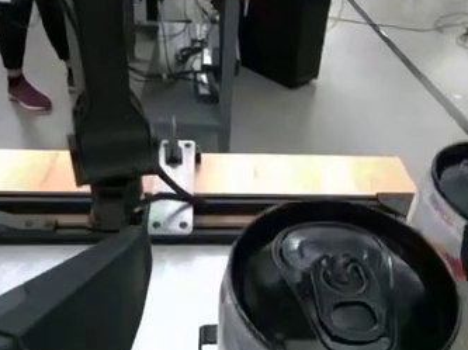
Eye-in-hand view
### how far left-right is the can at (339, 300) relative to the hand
0.8 cm right

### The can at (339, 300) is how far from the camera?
11.2 cm

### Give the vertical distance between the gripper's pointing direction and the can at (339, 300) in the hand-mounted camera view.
1.3 cm down

